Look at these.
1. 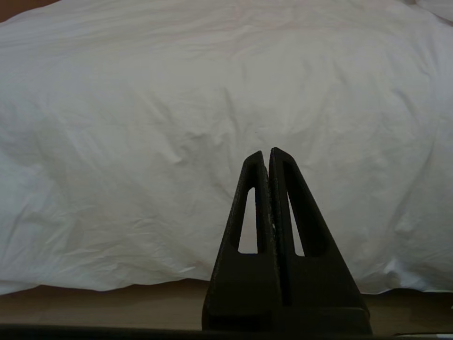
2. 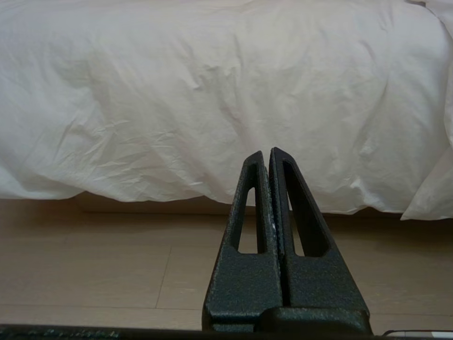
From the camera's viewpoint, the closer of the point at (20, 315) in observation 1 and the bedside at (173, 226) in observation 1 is the bedside at (173, 226) in observation 1.
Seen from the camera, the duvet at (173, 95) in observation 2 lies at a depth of sixty-five centimetres.
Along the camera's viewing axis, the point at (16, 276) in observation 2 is eighty-seven centimetres out.
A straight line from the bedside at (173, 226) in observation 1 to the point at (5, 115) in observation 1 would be thirty-three centimetres long.
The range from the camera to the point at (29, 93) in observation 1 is fifty-two centimetres.
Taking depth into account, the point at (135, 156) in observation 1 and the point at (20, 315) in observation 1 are sixty-six centimetres apart.
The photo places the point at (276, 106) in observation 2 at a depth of sixty-five centimetres.
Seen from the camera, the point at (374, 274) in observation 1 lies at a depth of fifty-three centimetres.
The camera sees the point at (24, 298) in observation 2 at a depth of eighty-two centimetres.
